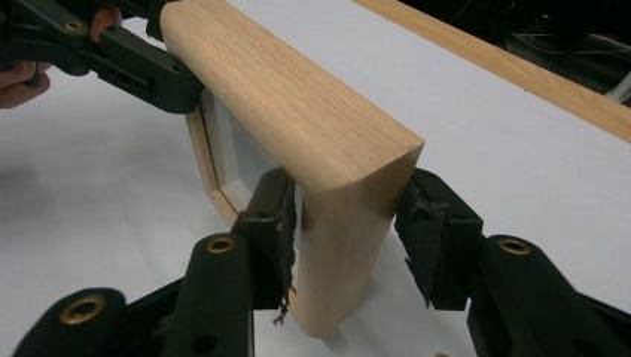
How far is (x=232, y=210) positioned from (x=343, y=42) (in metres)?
0.284

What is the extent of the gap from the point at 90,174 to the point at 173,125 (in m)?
0.077

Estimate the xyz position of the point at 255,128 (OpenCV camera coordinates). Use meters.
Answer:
(-0.016, -0.013, 0.087)

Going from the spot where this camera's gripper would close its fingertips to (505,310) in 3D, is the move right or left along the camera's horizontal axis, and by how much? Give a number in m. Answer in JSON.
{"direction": "right", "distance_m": 0.024}

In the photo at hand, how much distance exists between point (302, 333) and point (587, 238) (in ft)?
0.676

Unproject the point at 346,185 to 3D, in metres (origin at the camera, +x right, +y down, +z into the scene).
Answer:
(0.007, 0.002, 0.073)

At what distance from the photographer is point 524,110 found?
313 millimetres

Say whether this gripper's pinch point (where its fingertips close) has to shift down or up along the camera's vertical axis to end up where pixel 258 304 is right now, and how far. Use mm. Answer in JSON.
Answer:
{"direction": "down", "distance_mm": 23}

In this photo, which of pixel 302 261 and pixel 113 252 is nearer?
pixel 302 261

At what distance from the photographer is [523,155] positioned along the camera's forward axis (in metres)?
0.275

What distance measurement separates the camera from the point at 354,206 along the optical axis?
79 mm

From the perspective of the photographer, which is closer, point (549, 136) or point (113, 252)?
point (113, 252)

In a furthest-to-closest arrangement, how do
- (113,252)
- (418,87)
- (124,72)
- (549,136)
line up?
(418,87) > (549,136) > (113,252) > (124,72)

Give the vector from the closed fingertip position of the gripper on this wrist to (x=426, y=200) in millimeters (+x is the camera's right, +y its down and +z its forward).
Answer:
(20, -1, -29)

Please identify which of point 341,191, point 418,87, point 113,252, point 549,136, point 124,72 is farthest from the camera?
point 418,87

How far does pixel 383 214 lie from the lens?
0.314 feet

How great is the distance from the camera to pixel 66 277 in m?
0.201

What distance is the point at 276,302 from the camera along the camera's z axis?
0.074 m

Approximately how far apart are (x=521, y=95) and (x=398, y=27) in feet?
0.582

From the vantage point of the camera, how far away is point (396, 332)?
0.604 feet

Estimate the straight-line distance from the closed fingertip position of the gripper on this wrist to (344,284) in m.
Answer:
0.034

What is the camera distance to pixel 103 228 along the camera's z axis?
22.4 centimetres

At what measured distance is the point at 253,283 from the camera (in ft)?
0.227

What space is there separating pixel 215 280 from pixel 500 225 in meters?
0.229

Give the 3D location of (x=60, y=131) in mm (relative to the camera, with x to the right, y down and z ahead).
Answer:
(-225, -41, 284)

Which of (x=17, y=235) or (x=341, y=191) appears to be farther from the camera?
(x=17, y=235)

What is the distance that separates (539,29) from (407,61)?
1.864 m
